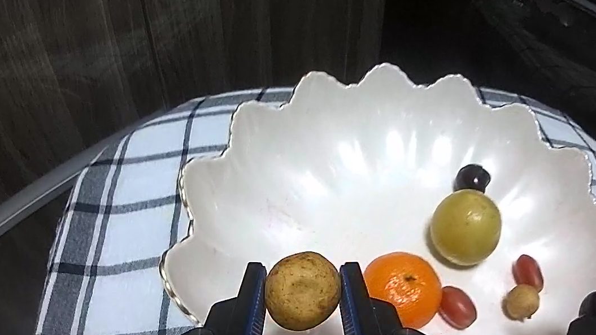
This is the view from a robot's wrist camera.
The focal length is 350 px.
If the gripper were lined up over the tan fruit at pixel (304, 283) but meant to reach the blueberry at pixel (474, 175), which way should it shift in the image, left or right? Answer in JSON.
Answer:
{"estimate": "right"}
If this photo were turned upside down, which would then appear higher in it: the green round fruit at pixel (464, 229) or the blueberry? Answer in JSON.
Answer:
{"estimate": "the green round fruit"}
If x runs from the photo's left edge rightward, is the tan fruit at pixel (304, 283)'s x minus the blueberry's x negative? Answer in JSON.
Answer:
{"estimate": "yes"}
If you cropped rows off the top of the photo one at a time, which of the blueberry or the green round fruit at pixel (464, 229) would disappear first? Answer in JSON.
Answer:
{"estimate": "the blueberry"}
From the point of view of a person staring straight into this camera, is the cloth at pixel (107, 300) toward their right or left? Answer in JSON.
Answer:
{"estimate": "right"}
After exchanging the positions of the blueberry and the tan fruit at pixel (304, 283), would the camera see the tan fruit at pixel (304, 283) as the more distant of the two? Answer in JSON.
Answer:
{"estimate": "yes"}
